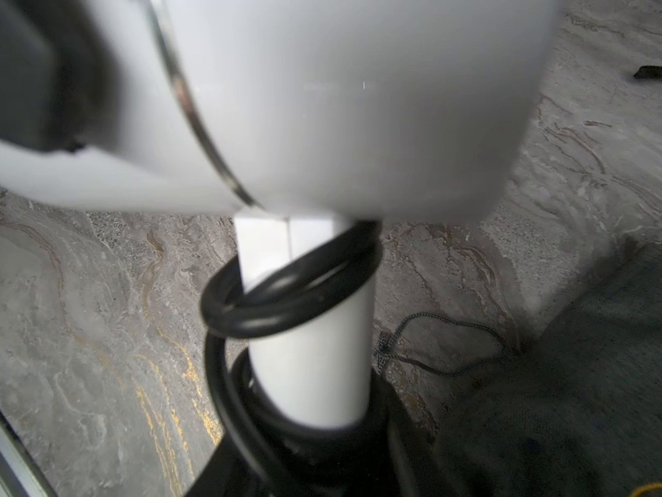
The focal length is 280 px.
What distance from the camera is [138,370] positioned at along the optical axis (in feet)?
0.729

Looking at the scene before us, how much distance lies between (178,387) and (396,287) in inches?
7.39

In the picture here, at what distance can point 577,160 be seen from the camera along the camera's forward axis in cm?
25.7

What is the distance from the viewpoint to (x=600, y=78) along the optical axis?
284 millimetres

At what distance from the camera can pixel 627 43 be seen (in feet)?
0.970

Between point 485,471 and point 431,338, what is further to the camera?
point 431,338

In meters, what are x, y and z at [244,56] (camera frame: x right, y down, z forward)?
(-0.012, -0.025, 0.039)

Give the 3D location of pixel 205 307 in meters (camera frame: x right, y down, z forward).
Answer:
(-0.029, 0.013, 0.065)

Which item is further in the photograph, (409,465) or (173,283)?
(173,283)

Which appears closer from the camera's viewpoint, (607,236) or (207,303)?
(207,303)

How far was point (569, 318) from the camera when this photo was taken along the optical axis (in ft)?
0.601

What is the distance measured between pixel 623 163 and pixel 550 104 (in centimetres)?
8.2

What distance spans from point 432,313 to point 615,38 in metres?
0.352

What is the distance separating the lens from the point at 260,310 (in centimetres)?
5.8

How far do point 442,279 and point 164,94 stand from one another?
0.228 meters

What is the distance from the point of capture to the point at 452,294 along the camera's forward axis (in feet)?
0.745

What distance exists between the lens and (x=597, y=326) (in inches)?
6.79
